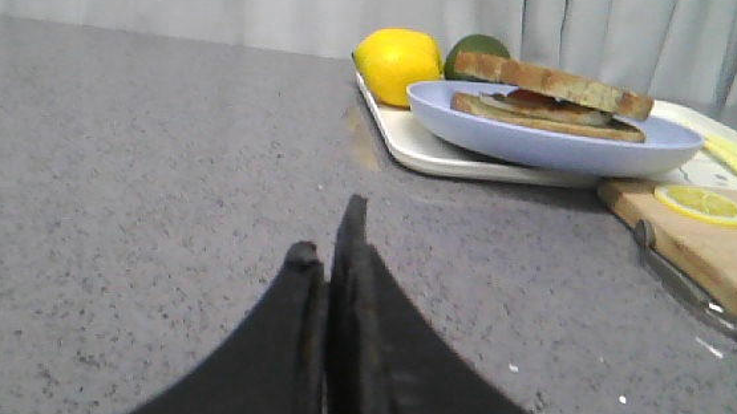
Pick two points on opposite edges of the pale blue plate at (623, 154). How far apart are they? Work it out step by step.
True span ≈ 19.1 cm
Opposite edges: (410, 103), (686, 161)
Span in pixels = √((686 - 410)² + (161 - 103)²) = 282 px
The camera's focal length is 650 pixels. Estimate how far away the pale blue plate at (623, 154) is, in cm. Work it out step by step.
Distance from the camera = focal length × true span / span in pixels = 650 × 19.1 / 282 = 44.0 cm
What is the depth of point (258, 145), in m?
0.477
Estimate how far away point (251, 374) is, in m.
0.074
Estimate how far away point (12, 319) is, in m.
0.259
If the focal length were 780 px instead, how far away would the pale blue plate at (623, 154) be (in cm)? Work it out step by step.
Distance from the camera = focal length × true span / span in pixels = 780 × 19.1 / 282 = 52.8 cm
